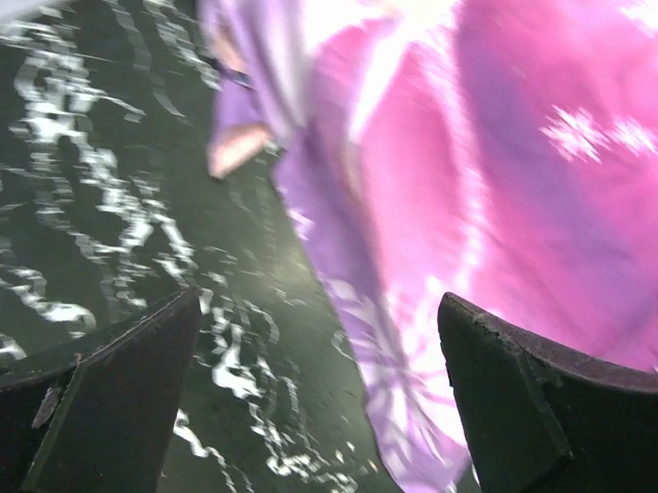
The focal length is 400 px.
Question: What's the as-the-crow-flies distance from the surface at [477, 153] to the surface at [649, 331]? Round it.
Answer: 0.17 m

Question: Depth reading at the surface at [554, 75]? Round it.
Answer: 0.28 m

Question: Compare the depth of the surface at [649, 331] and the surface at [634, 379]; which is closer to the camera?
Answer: the surface at [634, 379]

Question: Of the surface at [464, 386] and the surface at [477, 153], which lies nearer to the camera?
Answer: the surface at [464, 386]

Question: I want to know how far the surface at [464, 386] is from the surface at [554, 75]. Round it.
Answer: 0.26 m

